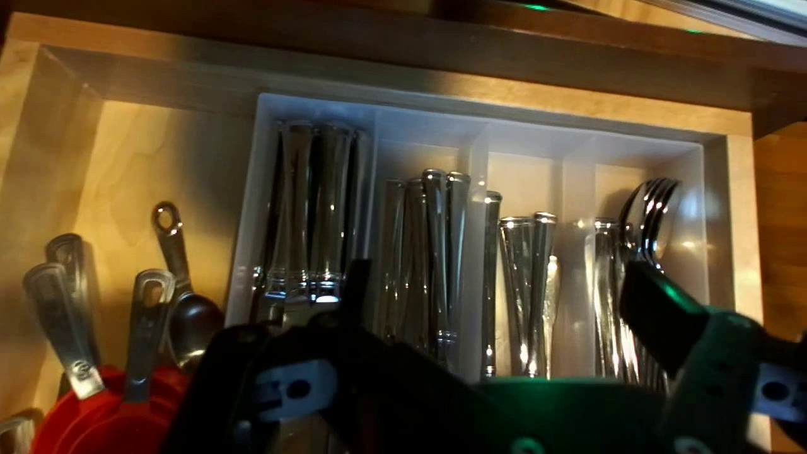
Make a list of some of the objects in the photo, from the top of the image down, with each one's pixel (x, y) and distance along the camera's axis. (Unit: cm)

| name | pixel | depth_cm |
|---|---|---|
| wooden drawer | [100, 125] | 31.6 |
| white plastic cutlery tray | [579, 176] | 31.9 |
| silver spoon | [656, 201] | 30.0 |
| silver spoon | [633, 219] | 30.6 |
| silver spoon | [659, 232] | 29.9 |
| metal measuring spoon | [195, 319] | 28.4 |
| red measuring cup | [169, 386] | 24.9 |
| red measuring cup | [69, 408] | 23.9 |
| red measuring cup | [137, 422] | 24.3 |

